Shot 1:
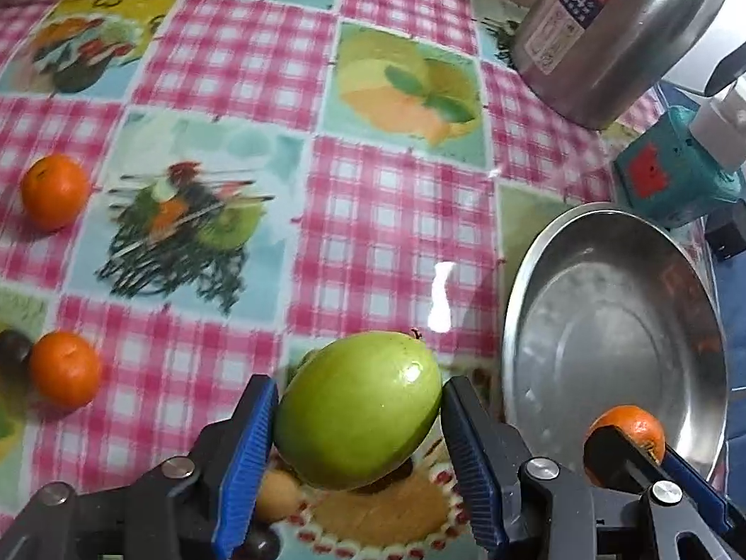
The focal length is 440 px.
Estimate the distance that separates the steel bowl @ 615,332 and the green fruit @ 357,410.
25.0 cm
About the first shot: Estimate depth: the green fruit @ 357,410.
9.9 cm
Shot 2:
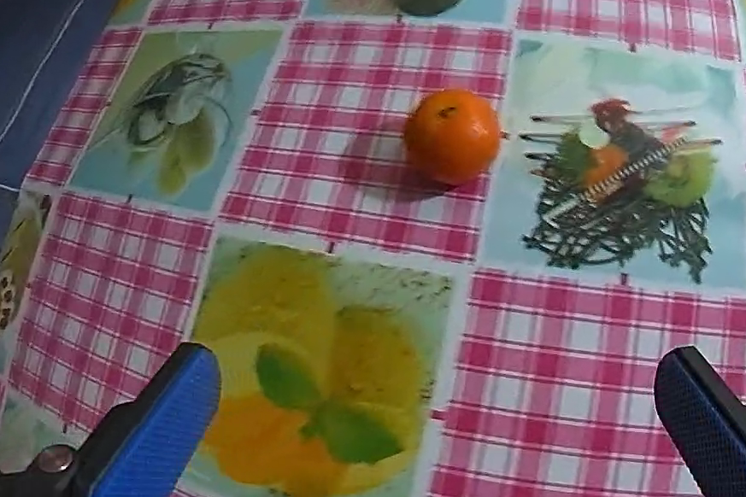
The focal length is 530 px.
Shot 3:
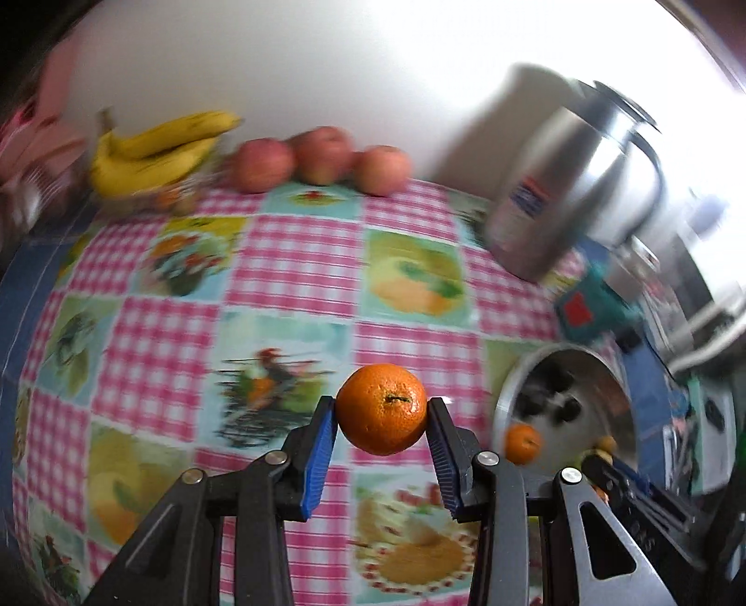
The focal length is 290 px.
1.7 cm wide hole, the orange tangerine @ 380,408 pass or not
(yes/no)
No
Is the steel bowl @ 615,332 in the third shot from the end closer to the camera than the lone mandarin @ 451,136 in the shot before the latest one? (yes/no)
No
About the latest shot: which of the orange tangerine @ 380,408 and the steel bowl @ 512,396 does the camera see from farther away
The steel bowl
